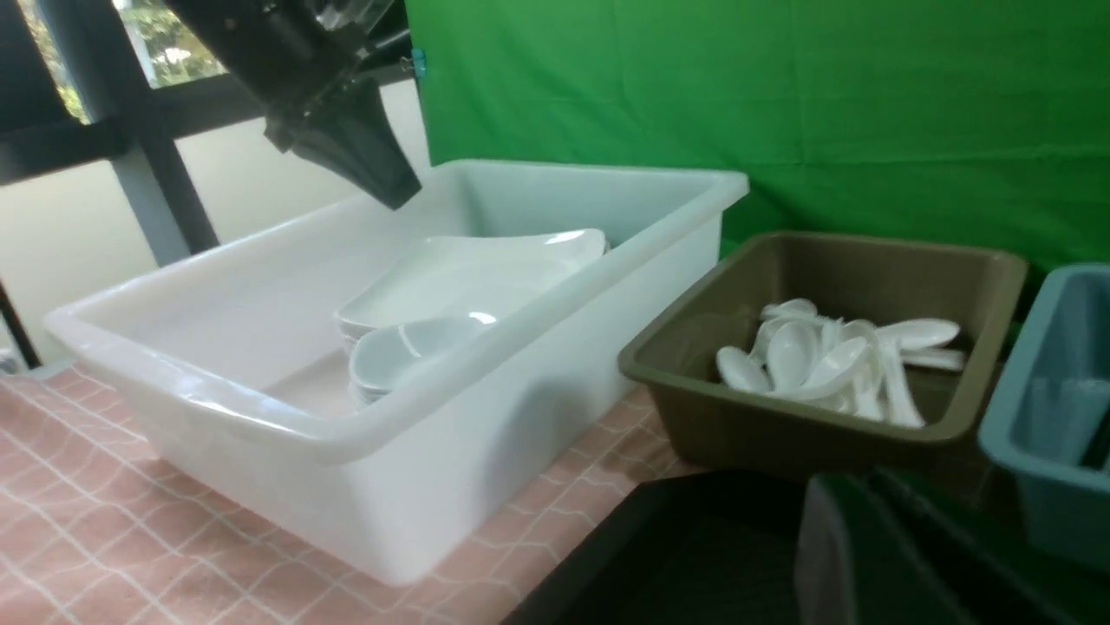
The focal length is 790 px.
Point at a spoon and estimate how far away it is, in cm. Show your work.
Location: (792, 350)
Opposite edges: (767, 355), (818, 355)
Size in the image = 818 − 767 = 51 px
Real size ≈ 4.3 cm
Distance = focal length × real size / size in the image = 790 × 4.3 / 51 = 66.6 cm
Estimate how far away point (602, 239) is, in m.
0.838
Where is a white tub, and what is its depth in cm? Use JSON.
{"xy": [383, 478], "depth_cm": 46.3}
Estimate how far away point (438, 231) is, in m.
0.942
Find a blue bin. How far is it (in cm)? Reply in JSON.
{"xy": [1050, 402], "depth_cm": 53.0}
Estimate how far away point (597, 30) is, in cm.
83.1
